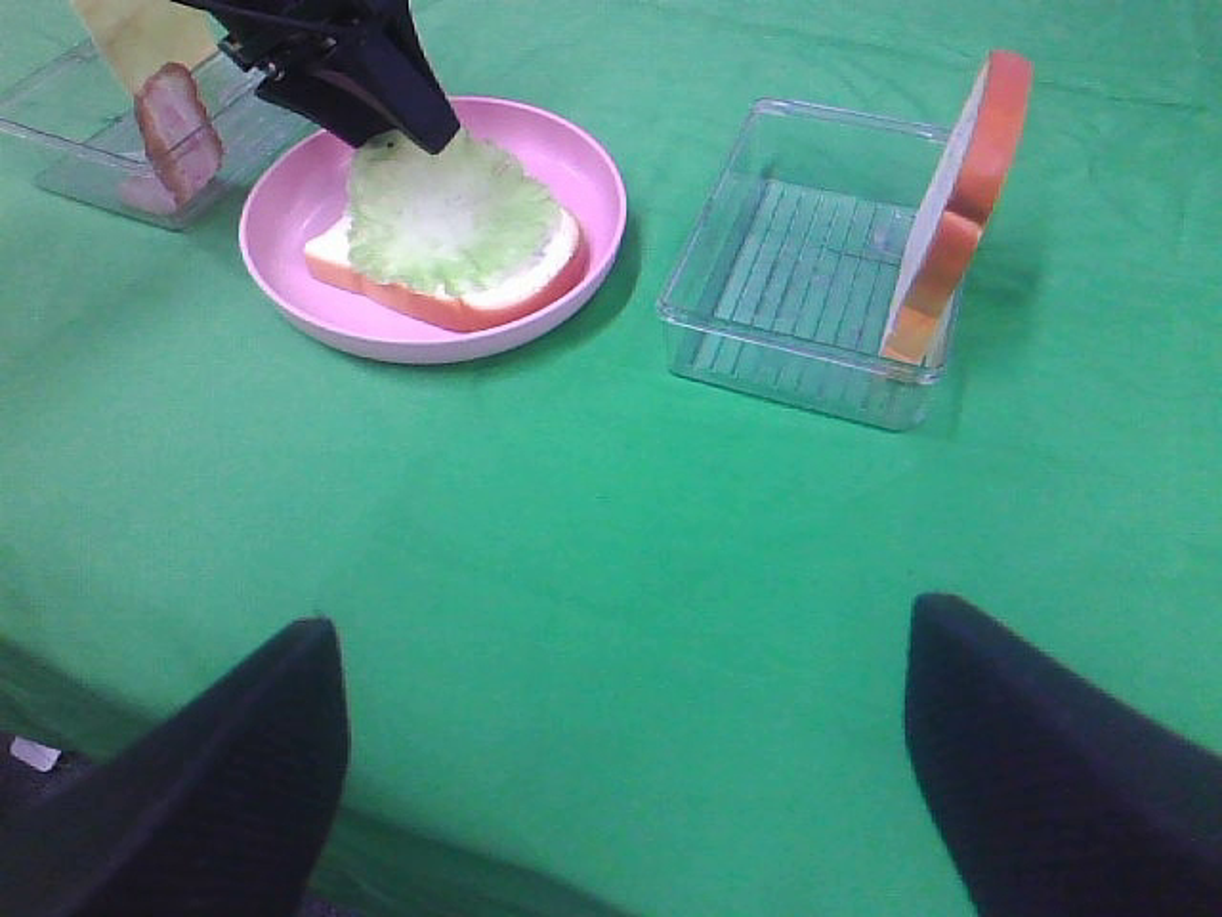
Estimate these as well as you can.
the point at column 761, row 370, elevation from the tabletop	0.7in
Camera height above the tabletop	13.8in
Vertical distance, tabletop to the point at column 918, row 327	1.5in
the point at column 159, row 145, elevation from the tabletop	2.0in
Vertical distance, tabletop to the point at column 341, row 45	5.3in
